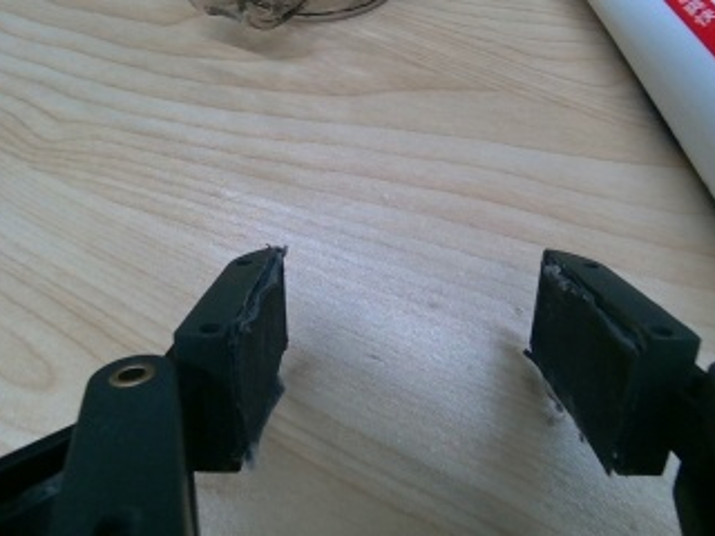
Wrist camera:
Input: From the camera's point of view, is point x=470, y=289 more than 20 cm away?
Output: no
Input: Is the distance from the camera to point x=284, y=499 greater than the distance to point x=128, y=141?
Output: no
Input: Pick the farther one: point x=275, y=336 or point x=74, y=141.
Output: As for point x=275, y=336 and point x=74, y=141, the farther away is point x=74, y=141.
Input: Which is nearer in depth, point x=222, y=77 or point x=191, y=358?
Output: Of point x=222, y=77 and point x=191, y=358, the camera is closer to point x=191, y=358.
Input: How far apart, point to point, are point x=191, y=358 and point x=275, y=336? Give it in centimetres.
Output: Measured in 3D, the distance from point x=191, y=358 to point x=275, y=336 is 2.3 cm.
